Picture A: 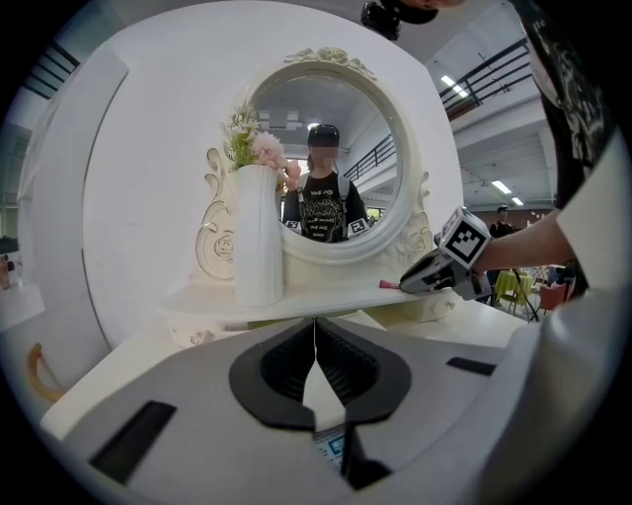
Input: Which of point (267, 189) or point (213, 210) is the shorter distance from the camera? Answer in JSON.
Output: {"estimate": "point (267, 189)"}
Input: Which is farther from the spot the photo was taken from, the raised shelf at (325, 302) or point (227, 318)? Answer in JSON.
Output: {"estimate": "raised shelf at (325, 302)"}
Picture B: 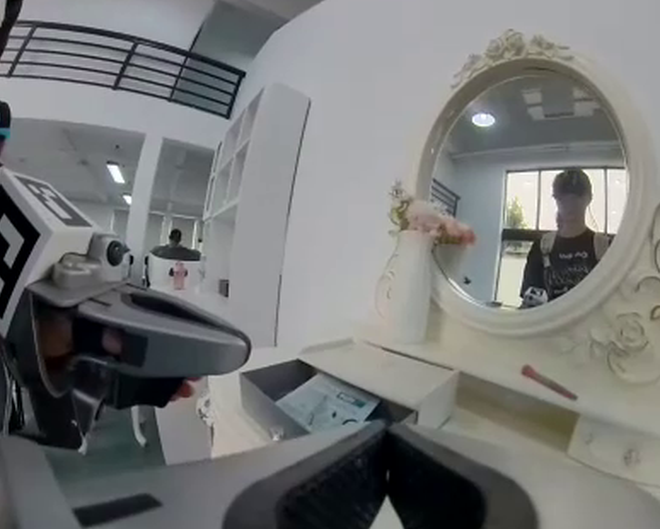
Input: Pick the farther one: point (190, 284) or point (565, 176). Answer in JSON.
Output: {"estimate": "point (190, 284)"}
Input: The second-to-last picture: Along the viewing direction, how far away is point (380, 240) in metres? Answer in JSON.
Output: {"estimate_m": 0.365}
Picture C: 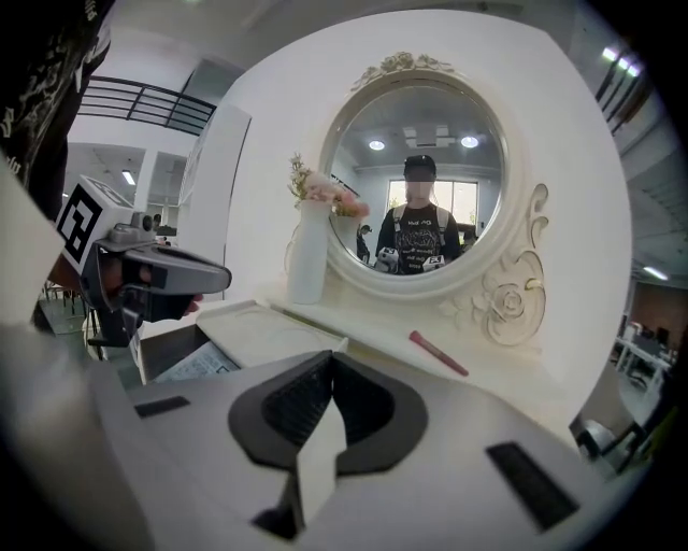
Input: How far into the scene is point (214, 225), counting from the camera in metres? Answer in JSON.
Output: {"estimate_m": 0.846}
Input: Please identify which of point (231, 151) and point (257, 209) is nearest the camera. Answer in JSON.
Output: {"estimate": "point (257, 209)"}
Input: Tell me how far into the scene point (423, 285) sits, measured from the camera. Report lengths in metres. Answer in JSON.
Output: {"estimate_m": 0.292}
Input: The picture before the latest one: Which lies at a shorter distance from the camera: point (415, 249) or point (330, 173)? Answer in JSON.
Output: {"estimate": "point (415, 249)"}
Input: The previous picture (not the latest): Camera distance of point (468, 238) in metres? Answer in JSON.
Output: {"estimate_m": 0.531}
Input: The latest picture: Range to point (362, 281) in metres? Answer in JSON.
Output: {"estimate_m": 0.364}
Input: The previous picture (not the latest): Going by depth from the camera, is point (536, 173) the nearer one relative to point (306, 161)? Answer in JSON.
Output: {"estimate": true}
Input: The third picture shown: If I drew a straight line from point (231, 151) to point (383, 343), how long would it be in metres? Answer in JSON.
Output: {"estimate_m": 1.300}
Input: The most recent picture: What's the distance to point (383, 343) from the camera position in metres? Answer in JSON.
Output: {"estimate_m": 0.245}
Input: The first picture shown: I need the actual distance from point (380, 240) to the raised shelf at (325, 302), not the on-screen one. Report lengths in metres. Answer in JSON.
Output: {"estimate_m": 0.218}
